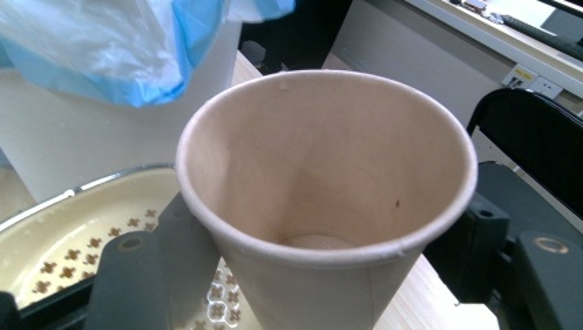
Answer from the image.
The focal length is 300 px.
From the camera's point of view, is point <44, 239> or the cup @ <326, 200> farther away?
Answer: point <44, 239>
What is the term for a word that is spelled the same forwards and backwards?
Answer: Such a word is called a palindrome.
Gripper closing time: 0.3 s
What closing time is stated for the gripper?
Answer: 0.3 seconds
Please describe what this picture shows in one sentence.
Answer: The picture shows an empty cup between the dark jaws of a gripper, with a cream-coloured perforated basket and some blue and clear plastic nearby in what appears to be an office.
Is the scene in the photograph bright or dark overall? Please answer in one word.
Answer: Bright
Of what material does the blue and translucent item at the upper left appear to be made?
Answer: It appears to be made of thin plastic film.
